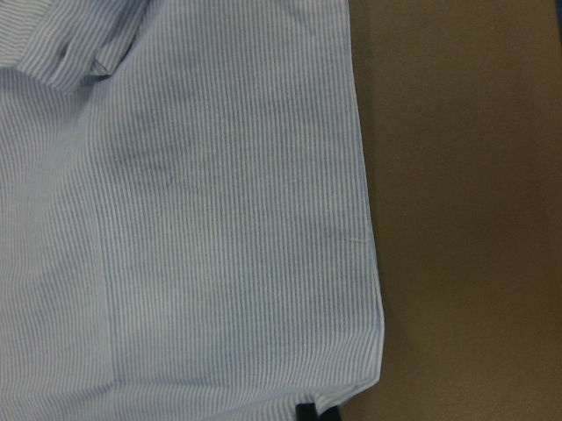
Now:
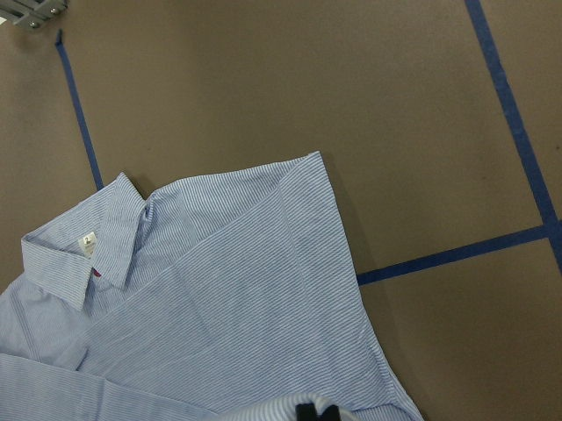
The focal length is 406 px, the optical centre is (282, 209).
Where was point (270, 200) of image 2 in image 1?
out of view
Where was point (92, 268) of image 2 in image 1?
out of view
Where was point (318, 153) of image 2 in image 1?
out of view
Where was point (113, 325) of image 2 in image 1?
out of view
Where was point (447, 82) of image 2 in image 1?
out of view
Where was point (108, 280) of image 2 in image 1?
out of view
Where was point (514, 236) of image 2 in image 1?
out of view
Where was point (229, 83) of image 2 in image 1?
out of view
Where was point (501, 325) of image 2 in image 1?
out of view
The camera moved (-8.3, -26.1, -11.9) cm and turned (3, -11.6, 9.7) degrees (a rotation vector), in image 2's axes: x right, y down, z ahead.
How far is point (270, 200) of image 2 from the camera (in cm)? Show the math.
In image 1: out of view, so can't triangulate
Depth by eye ≈ 37.5 cm
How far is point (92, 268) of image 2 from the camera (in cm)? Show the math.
In image 1: out of view, so can't triangulate
Depth by eye ≈ 44.9 cm
